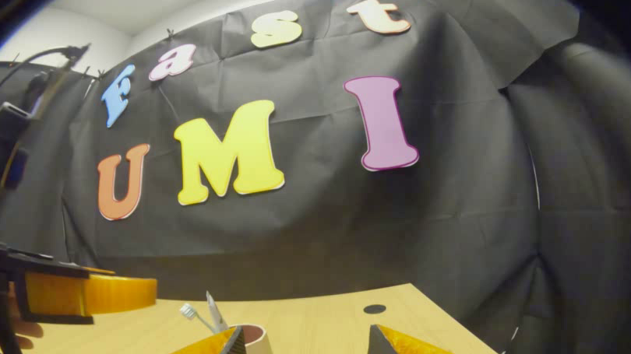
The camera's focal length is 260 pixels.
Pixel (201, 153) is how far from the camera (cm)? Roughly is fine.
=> 76 cm from the camera.
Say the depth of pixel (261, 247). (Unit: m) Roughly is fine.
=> That's 0.66 m.
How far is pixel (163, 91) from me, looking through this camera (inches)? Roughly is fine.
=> I'd say 34 in.
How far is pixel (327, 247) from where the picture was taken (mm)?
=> I'd say 652 mm.
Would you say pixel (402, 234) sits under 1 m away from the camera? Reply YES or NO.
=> YES
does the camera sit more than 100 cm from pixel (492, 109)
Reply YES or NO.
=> NO
